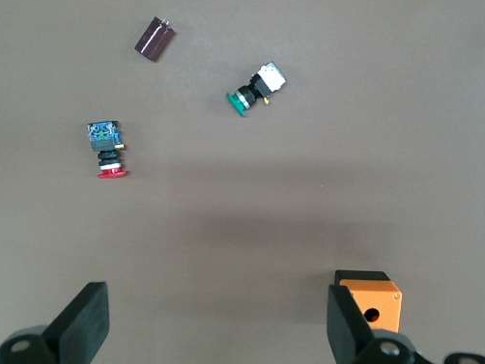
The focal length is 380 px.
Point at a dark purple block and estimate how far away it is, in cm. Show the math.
Pixel: (158, 34)
Opposite edges: (145, 55), (166, 22)
Size in the image = √((166 − 145)² + (55 − 22)²) = 39 px
Physical size ≈ 5.2 cm
Distance = focal length × physical size / size in the image = 380 × 5.2 / 39 = 50.7 cm
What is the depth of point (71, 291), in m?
0.57
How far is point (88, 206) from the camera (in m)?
0.55
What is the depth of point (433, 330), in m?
0.58
